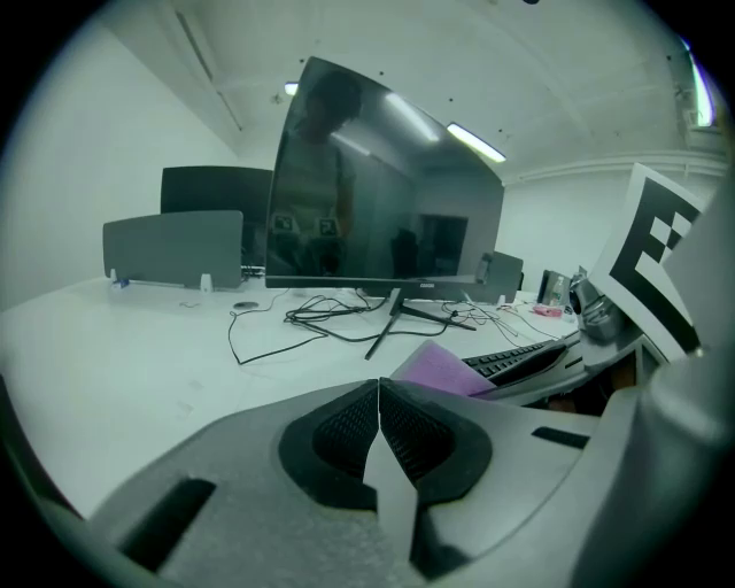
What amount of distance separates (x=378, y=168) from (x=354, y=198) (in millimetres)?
65

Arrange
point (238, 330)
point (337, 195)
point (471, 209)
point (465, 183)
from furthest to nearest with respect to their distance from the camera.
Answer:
point (471, 209), point (465, 183), point (238, 330), point (337, 195)

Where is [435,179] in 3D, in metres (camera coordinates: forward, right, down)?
(0.294, 0.122, -0.223)

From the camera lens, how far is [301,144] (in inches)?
6.79

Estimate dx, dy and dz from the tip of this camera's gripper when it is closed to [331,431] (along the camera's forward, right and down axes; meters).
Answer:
(-0.051, -0.025, 0.003)

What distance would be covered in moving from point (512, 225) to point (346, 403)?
4.014 metres

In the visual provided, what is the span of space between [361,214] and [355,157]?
0.275ft

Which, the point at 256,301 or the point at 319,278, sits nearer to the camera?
the point at 319,278

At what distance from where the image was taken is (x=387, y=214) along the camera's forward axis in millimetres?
269

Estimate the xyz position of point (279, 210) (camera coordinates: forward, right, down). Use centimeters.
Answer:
(19.1, -11.8, -10.4)

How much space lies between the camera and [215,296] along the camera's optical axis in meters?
0.397

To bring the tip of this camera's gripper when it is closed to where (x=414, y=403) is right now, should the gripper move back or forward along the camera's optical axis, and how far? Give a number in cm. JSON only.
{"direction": "back", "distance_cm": 3.7}

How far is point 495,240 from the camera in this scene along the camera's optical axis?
0.483 m

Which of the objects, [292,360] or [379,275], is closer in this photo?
[292,360]

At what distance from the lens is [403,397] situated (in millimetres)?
80

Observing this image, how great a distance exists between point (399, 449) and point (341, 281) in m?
0.226

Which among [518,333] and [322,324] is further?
[518,333]

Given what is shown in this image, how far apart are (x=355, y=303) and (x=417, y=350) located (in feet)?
1.243

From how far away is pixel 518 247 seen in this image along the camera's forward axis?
2629 millimetres

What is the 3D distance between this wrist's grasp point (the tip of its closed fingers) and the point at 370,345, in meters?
0.199

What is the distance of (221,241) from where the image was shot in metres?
0.410

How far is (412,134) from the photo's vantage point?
0.783ft

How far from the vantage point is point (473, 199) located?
37.0cm

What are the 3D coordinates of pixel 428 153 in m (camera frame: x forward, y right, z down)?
(0.266, 0.104, -0.264)

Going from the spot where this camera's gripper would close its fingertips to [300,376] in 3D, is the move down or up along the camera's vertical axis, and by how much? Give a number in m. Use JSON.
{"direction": "down", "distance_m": 0.056}

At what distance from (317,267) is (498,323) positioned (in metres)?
0.580

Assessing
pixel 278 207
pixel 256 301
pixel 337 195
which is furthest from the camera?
pixel 256 301
